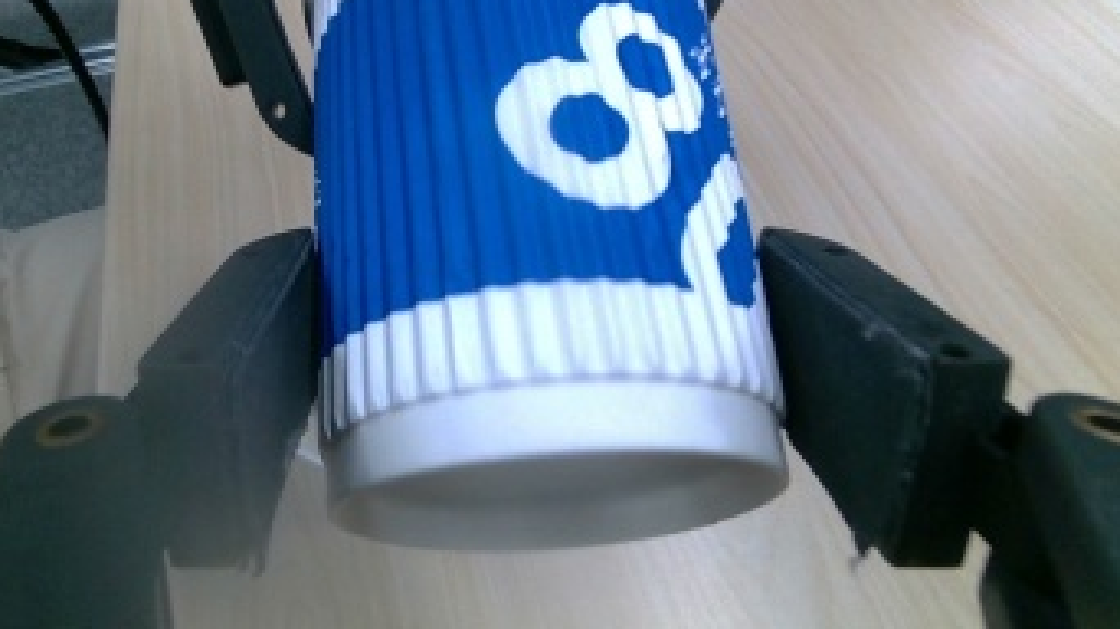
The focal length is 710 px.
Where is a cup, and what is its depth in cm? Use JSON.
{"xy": [551, 398], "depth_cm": 6.3}
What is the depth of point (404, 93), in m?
0.079
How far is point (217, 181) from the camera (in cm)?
36.3
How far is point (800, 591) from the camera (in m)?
0.248
